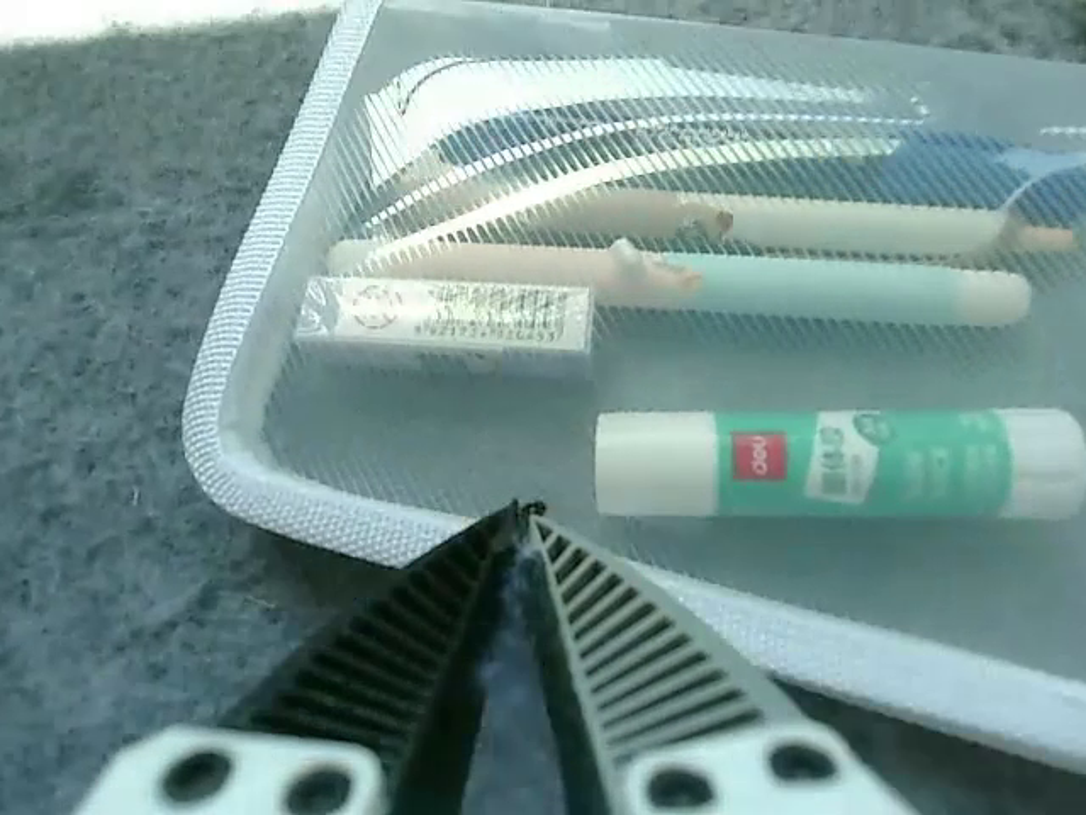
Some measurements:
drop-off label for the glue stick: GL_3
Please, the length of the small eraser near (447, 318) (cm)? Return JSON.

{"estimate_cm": 6.3}

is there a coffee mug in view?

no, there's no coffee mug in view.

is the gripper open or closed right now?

closed, tips together

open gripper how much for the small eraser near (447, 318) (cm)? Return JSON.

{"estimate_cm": 1.9}

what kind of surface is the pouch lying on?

a grey, fabric-like surface

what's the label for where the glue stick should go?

GL_3

